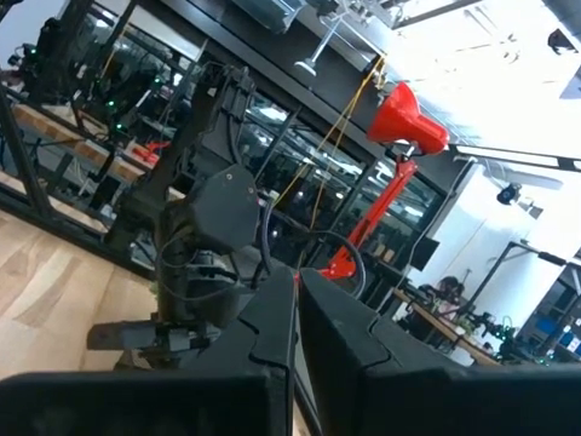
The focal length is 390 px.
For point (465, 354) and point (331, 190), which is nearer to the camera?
point (465, 354)

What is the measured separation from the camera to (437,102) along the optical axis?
15.385 feet

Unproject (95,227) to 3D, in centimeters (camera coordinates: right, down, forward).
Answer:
(-39.5, 1.8, 77.5)

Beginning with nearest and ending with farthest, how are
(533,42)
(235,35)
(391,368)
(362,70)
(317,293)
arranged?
(391,368) → (317,293) → (533,42) → (235,35) → (362,70)

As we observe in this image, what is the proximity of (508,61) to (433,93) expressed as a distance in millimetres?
1111

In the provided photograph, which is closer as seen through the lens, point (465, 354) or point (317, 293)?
point (317, 293)

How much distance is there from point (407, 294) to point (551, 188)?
2361 mm

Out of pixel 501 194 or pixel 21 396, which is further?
pixel 501 194

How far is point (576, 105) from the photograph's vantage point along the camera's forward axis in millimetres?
3468

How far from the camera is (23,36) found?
101.27 inches

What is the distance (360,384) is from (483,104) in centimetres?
479.5

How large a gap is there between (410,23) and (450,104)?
49.57 inches

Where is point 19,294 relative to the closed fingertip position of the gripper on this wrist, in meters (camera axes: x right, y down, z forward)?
(-0.346, 0.079, 0.368)

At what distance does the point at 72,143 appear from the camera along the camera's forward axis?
1581 millimetres

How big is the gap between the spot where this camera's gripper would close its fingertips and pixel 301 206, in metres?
4.55

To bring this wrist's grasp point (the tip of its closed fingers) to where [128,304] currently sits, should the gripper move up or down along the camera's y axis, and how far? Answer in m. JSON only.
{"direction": "down", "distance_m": 0.120}

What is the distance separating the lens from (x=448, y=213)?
4.91 metres

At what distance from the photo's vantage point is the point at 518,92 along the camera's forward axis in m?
3.75

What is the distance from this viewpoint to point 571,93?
313.8 centimetres

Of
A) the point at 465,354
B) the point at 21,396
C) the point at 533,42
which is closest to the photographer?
the point at 21,396

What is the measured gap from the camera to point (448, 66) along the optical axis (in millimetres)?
3996

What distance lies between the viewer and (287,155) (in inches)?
177.79

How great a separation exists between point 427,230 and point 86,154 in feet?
13.84

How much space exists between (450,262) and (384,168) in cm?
136.0

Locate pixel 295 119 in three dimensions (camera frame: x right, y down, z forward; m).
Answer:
(0.054, -1.113, 4.480)

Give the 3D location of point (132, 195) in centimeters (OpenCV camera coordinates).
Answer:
(-28.8, -4.1, 70.3)

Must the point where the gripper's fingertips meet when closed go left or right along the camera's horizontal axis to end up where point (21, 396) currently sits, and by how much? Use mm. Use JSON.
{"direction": "left", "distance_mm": 28}
